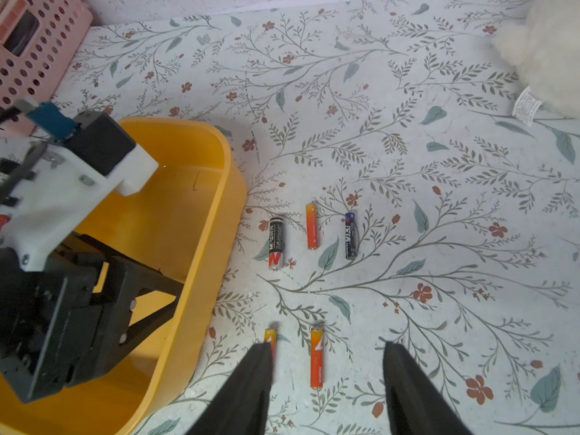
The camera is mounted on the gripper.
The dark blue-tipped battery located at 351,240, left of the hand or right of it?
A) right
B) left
A) right

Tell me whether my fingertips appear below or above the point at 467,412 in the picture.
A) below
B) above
B) above

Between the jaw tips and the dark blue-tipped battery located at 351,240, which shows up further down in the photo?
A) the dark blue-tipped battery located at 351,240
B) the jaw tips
B) the jaw tips

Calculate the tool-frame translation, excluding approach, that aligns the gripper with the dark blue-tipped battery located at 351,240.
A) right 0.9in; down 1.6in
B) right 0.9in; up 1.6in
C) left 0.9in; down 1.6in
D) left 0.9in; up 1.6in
A) right 0.9in; down 1.6in

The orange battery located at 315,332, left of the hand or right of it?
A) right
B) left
B) left

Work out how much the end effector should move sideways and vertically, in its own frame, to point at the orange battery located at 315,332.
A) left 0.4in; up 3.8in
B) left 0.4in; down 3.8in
B) left 0.4in; down 3.8in

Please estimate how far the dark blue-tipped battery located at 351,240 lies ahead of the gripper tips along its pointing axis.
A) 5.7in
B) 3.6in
A) 5.7in

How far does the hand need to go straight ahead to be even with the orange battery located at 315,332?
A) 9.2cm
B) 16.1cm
A) 9.2cm

